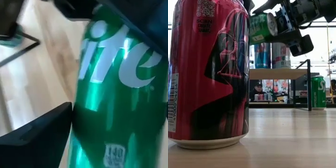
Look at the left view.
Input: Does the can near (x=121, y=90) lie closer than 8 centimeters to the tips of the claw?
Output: yep
